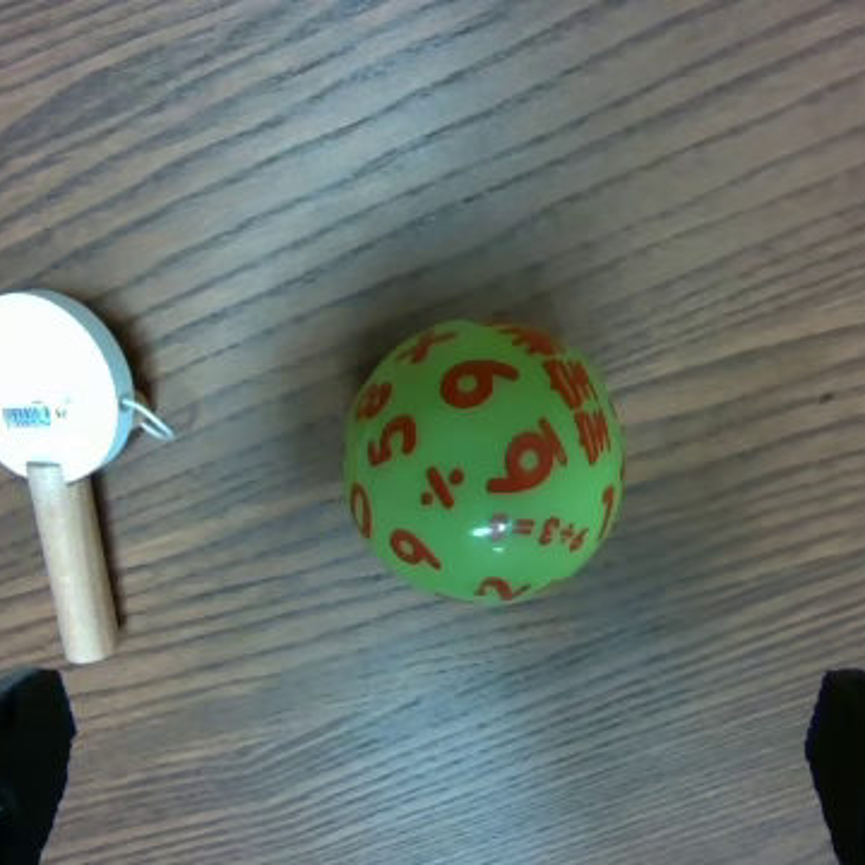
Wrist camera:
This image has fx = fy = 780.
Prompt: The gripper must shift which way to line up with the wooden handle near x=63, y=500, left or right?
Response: Left.

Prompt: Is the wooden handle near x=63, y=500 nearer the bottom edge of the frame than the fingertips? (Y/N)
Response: N.

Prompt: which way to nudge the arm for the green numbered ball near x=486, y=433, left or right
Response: Right.

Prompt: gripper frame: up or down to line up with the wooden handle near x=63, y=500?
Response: Down.

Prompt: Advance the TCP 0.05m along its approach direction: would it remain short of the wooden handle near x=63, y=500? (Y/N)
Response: Y.

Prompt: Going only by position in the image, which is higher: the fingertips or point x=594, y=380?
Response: Point x=594, y=380.

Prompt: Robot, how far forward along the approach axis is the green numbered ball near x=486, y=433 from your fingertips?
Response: About 0.067m.

